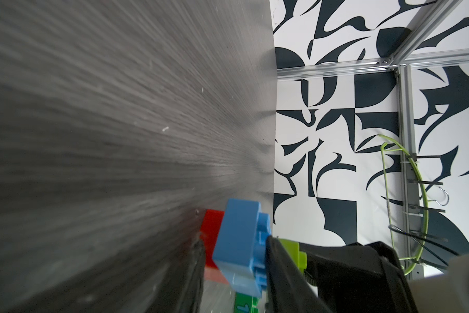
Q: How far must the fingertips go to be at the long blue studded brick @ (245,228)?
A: about 0.7 inches
